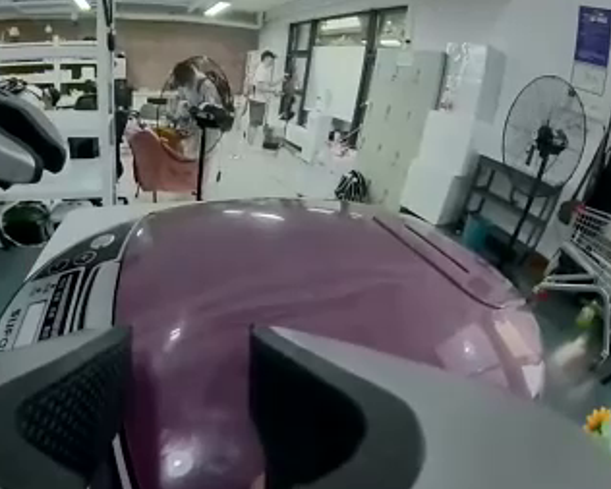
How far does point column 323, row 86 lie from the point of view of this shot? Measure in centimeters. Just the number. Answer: 487.5
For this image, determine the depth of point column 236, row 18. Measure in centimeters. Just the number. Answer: 434.3
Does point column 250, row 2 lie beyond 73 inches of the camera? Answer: Yes.
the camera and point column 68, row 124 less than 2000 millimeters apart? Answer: Yes.
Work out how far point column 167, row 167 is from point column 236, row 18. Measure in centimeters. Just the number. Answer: 410.8
